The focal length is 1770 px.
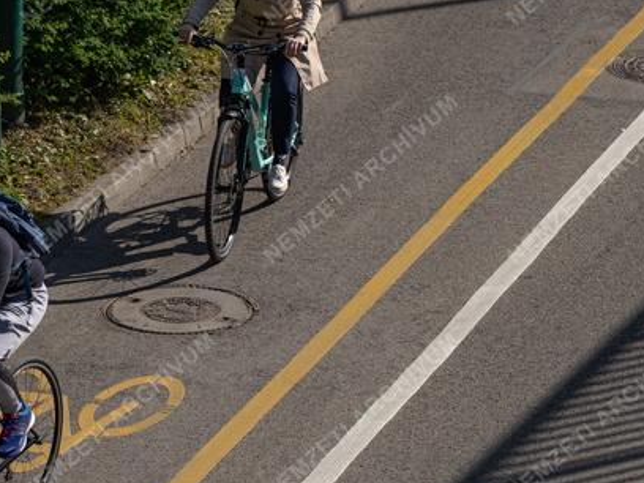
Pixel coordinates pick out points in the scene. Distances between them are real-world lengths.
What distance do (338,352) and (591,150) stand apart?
362 centimetres

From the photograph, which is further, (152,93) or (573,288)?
(152,93)

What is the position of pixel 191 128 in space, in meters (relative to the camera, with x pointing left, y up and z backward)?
(1.03, 0.89, -14.02)

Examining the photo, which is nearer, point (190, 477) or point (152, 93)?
point (190, 477)

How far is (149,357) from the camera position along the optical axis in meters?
10.6

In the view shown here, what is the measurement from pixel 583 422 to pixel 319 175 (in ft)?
13.1

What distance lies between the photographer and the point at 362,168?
13.3 metres

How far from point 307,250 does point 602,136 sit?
2.88 m

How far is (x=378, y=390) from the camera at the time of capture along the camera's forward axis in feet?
33.4

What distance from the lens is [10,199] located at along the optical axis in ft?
29.2

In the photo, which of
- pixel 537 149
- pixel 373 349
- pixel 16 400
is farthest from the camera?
pixel 537 149

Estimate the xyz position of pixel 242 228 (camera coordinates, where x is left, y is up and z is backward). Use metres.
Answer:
(0.56, 0.09, -12.44)

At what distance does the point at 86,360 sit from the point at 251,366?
3.30 ft

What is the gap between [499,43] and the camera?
15.6 metres

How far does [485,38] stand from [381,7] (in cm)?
132

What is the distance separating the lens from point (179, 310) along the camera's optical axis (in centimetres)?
1125

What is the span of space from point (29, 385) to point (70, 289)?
2.10 m

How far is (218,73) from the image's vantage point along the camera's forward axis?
14997 mm

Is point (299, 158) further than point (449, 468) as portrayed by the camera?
Yes

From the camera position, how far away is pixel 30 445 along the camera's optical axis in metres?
9.36

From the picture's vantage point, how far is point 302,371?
10433mm

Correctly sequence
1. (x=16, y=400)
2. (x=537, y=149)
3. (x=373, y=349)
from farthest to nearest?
(x=537, y=149), (x=373, y=349), (x=16, y=400)

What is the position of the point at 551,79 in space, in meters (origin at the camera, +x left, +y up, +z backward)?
(-1.90, 1.34, -14.77)
